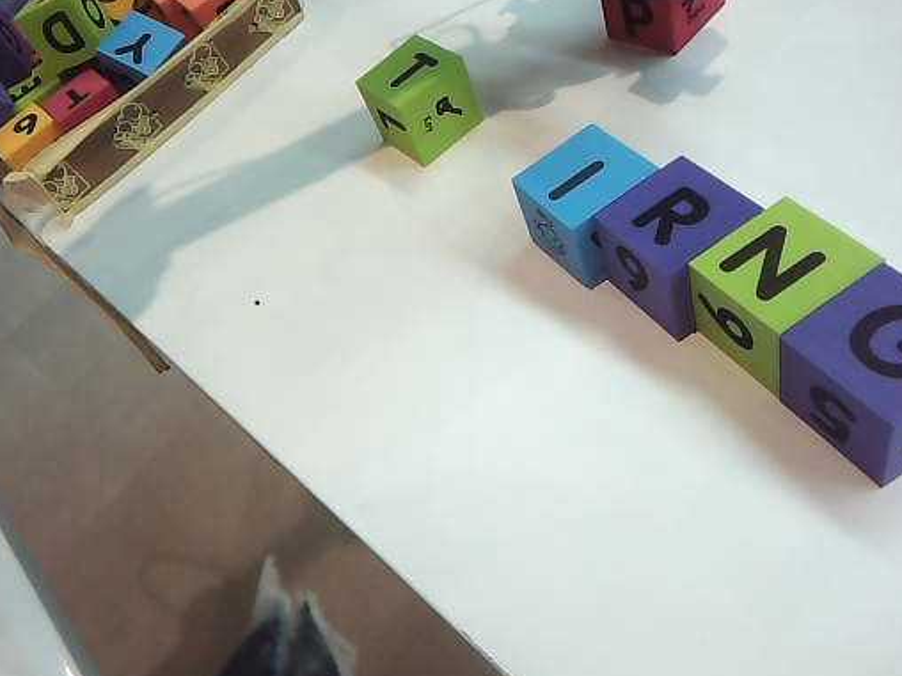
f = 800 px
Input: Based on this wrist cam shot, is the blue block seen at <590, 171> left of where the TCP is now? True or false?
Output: false
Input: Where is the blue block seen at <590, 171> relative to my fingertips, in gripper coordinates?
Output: right by 0.111 metres, down by 0.068 metres, forward by 0.304 metres
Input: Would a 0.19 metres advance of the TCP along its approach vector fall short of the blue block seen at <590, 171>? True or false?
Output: true
